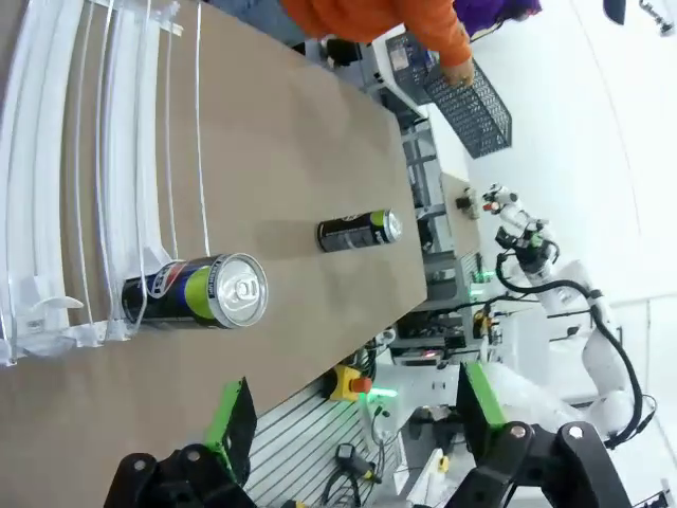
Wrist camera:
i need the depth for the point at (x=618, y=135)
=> 307.5 centimeters
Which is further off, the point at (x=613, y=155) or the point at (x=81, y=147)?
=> The point at (x=613, y=155)
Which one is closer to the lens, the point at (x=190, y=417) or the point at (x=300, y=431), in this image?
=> The point at (x=190, y=417)
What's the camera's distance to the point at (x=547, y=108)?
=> 343.9 centimeters
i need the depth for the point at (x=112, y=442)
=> 28.9 centimeters
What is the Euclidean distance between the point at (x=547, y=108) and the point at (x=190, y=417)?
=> 426.0 centimeters
